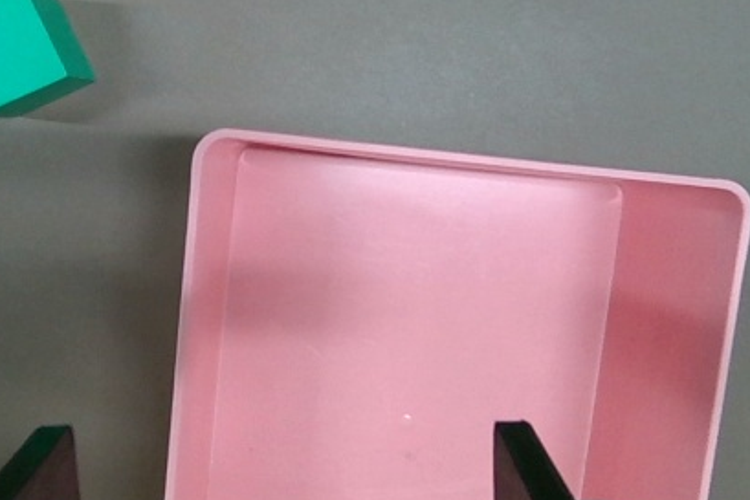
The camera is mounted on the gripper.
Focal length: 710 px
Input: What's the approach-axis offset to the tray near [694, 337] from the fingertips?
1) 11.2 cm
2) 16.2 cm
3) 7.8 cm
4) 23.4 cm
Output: 2) 16.2 cm
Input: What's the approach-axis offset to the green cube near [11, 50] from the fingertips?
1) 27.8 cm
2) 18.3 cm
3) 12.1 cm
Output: 2) 18.3 cm
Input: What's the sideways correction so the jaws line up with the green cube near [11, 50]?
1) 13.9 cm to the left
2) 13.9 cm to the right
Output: 1) 13.9 cm to the left
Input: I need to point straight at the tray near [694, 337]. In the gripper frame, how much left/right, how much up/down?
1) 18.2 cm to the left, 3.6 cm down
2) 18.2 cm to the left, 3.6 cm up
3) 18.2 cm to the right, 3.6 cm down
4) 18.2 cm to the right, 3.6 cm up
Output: 3) 18.2 cm to the right, 3.6 cm down
